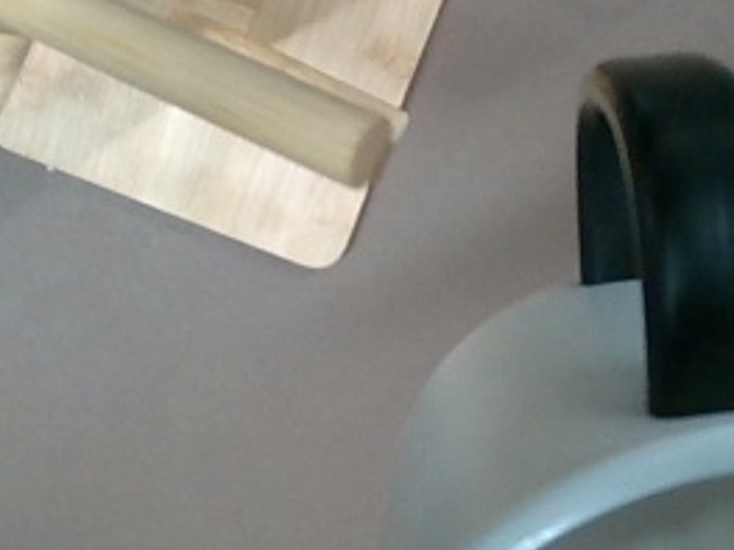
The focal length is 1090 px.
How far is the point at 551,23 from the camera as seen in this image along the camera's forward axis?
45.4cm

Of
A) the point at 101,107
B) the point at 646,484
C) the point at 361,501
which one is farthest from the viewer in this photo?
the point at 361,501

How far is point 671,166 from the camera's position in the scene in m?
0.116

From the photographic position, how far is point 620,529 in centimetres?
19.8

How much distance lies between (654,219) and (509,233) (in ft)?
1.170

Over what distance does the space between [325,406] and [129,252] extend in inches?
4.31

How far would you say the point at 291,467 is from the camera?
494 mm

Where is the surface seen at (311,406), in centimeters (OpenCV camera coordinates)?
(-2.4, 5.8, 48.9)

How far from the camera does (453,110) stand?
1.520 feet

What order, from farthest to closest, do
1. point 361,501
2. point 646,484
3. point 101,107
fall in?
1. point 361,501
2. point 101,107
3. point 646,484

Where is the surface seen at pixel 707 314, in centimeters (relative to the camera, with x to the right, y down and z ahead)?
(3.6, 0.4, 11.2)

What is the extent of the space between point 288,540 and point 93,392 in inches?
4.35

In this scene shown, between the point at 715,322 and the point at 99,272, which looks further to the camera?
the point at 99,272

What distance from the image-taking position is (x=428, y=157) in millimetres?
467

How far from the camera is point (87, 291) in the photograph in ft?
1.598

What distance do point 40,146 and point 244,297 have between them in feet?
0.351

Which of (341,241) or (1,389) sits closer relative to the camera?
(341,241)

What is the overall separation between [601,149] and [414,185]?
314mm

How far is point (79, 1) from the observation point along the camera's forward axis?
0.486ft

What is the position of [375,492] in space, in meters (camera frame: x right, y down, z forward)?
(0.005, 0.098, 0.494)

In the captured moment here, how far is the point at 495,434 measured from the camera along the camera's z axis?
0.141 metres

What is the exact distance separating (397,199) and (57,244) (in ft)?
0.494
